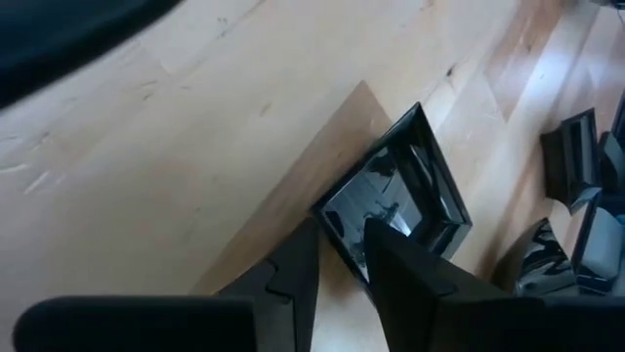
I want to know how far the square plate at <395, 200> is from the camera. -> 12.4cm
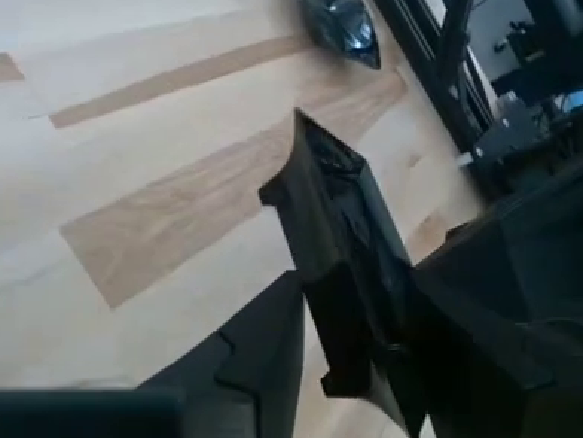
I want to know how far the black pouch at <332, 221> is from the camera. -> 9.8cm
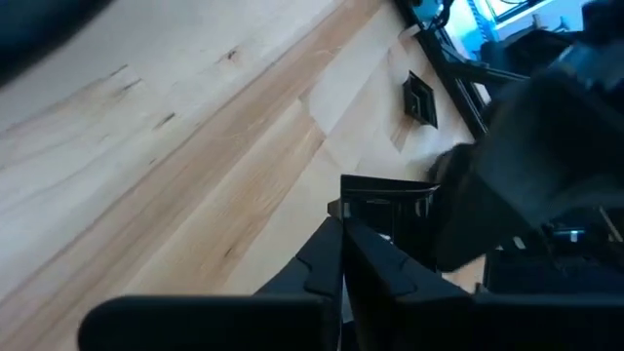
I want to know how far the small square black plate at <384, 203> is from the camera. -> 12.0cm
